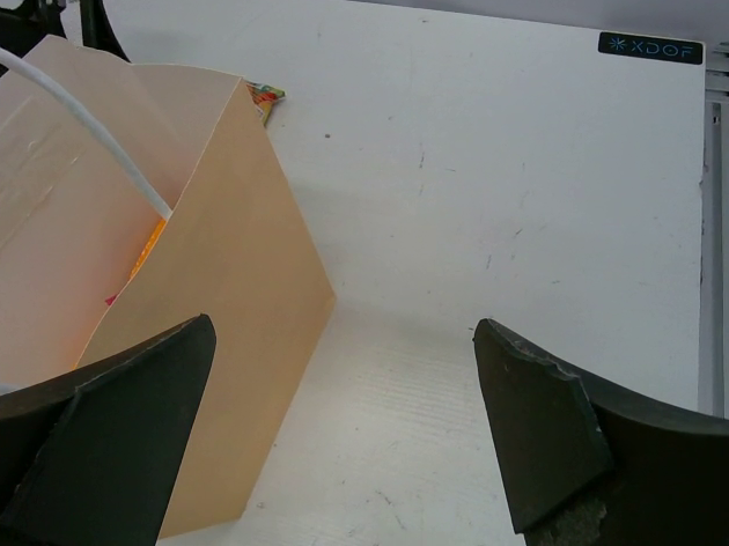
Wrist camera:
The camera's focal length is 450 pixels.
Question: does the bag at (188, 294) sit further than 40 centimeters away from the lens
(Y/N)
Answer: N.

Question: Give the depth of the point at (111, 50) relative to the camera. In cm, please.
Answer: Roughly 40.1 centimeters.

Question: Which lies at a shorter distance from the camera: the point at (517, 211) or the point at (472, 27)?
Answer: The point at (517, 211) is closer to the camera.

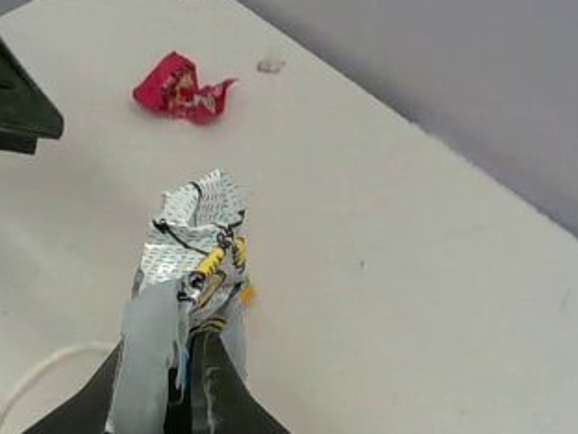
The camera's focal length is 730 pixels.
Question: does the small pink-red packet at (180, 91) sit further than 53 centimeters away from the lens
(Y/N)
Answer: Y.

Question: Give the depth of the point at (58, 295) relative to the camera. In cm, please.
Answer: Roughly 60.3 centimeters.

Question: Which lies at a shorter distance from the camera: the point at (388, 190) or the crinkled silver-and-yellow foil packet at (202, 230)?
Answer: The crinkled silver-and-yellow foil packet at (202, 230) is closer to the camera.

